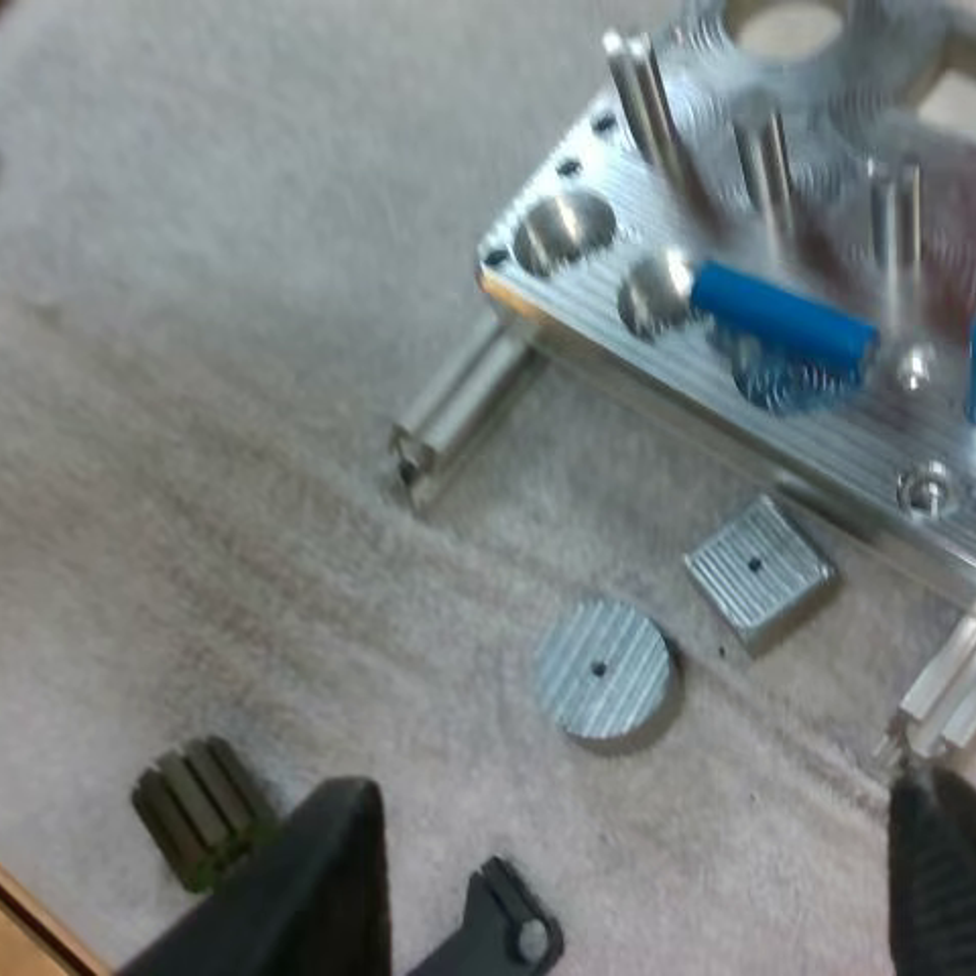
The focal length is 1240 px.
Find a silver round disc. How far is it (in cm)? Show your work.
Pixel: (606, 682)
Edge pixels: (556, 624), (654, 722)
Apparent size = √((654 − 556)² + (722 − 624)²) = 139 px
Physical size ≈ 5.1 cm
Distance from the camera = focal length × physical size ÷ apparent size = 1240 × 5.1 ÷ 139 = 45.5 cm
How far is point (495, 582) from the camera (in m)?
0.49
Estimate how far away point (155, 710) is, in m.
0.51
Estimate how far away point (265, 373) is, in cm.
55.5
